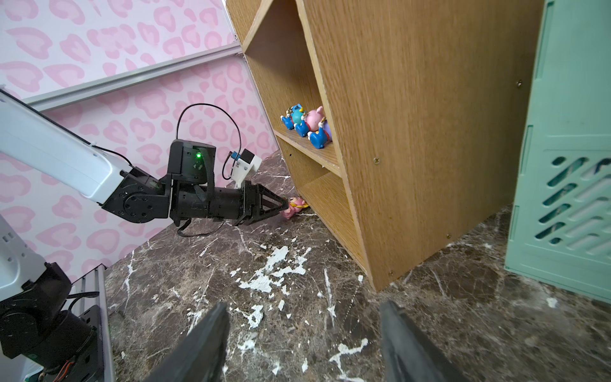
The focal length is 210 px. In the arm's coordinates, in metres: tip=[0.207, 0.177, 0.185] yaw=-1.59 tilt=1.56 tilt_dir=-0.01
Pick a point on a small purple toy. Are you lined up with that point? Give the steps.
Small purple toy: pixel (319, 137)
Spot straight below the gripper: below the picture
Error right in the picture ~ 0.023 m
Error up in the picture ~ 0.193 m
Picture right, in the arm's axes = (cos(yaw), sin(yaw)) = (cos(-1.59), sin(-1.59)) = (-0.019, -1.000)
Picture up, in the arm's axes = (-sin(yaw), cos(yaw)) = (1.000, -0.019)
Move = error right * picture right + error up * picture up = 0.023 * (-0.019, -1.000) + 0.193 * (1.000, -0.019) = (0.193, -0.027) m
Goal = tip + move = (0.207, 0.177) + (0.193, -0.027) = (0.400, 0.150) m
Length of the move = sqrt(0.193**2 + (-0.027)**2) = 0.195 m
Lined up (within 0.02 m)? 0.195 >= 0.02, so no
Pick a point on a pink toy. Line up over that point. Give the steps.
Pink toy: pixel (298, 203)
Spot straight below the gripper: below the picture
Error right in the picture ~ -0.065 m
Error up in the picture ~ 0.362 m
Picture right, in the arm's axes = (cos(yaw), sin(yaw)) = (cos(-1.59), sin(-1.59)) = (-0.019, -1.000)
Picture up, in the arm's axes = (-sin(yaw), cos(yaw)) = (1.000, -0.019)
Move = error right * picture right + error up * picture up = -0.065 * (-0.019, -1.000) + 0.362 * (1.000, -0.019) = (0.363, 0.058) m
Goal = tip + move = (0.207, 0.177) + (0.363, 0.058) = (0.570, 0.235) m
Length of the move = sqrt(0.363**2 + 0.058**2) = 0.368 m
Lined up already (within 0.02 m)? 0.368 >= 0.02, so no
